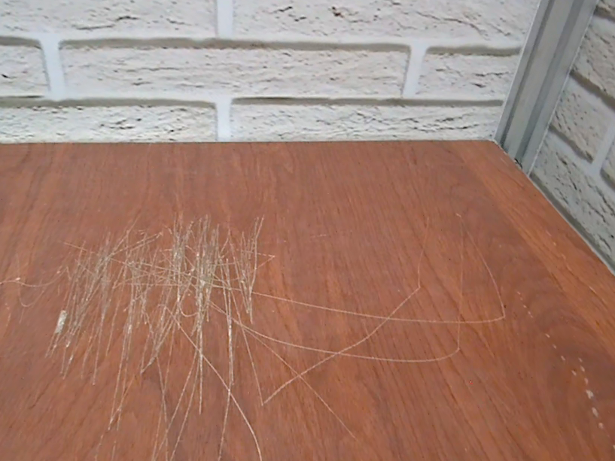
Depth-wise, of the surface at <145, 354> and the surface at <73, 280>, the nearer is the surface at <145, 354>.
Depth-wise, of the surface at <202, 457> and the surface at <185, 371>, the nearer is the surface at <202, 457>.
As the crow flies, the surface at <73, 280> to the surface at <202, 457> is 139 millimeters.
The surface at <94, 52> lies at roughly 449 millimeters from the camera.
